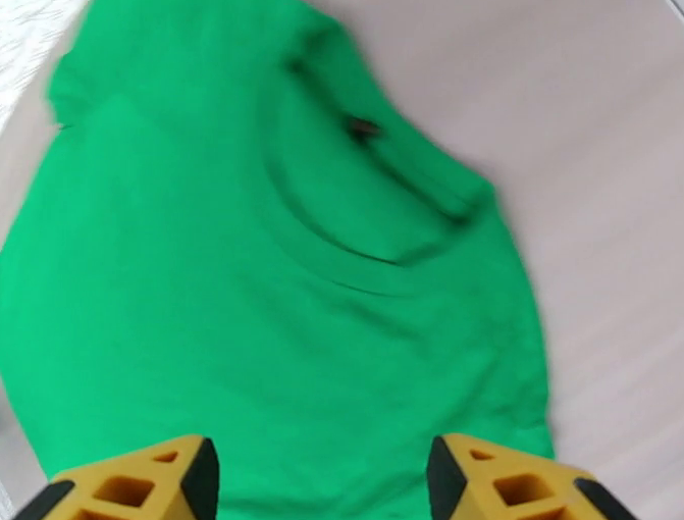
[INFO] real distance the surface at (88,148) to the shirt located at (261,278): 21.3 centimetres
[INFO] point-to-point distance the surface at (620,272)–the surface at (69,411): 48.2 centimetres
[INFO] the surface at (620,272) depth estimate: 18.4 centimetres
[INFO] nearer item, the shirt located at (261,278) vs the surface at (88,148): the shirt located at (261,278)
